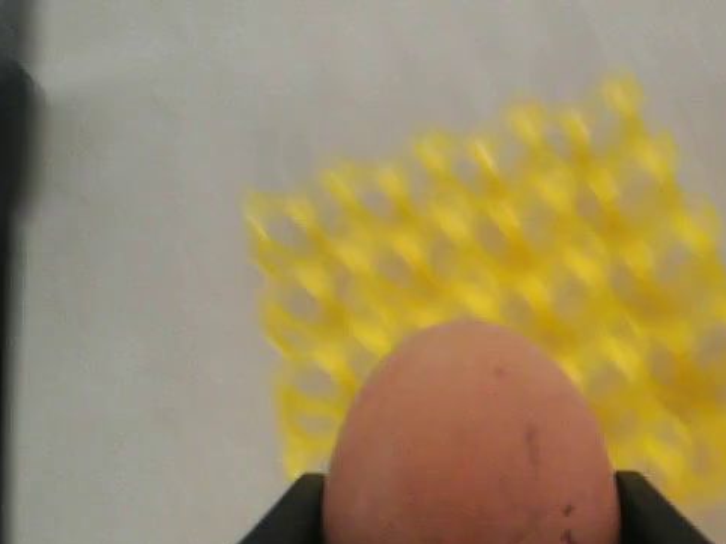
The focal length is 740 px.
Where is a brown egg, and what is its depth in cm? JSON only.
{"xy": [472, 502], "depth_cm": 8.7}
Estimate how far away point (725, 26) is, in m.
0.474
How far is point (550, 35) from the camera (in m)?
0.498
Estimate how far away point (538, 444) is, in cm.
9.3
